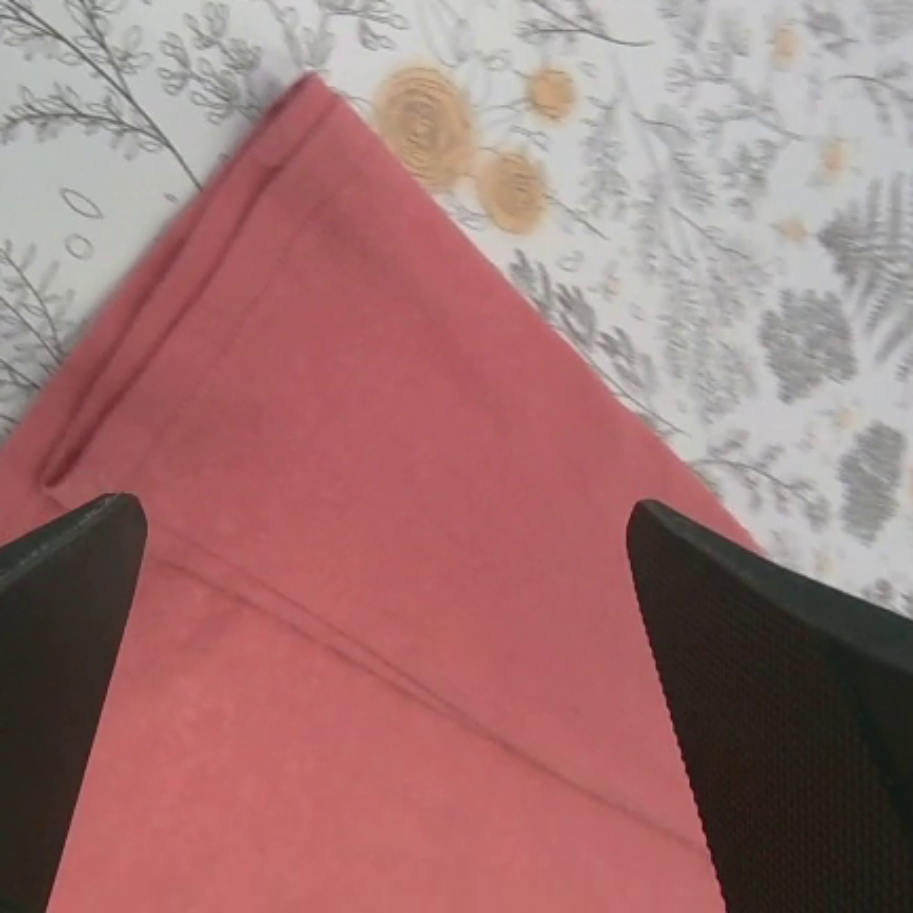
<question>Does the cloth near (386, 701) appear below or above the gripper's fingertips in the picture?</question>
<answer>Below</answer>
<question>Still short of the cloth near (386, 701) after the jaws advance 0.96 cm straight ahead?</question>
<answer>Yep</answer>
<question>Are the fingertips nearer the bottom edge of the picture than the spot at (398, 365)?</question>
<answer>Yep</answer>
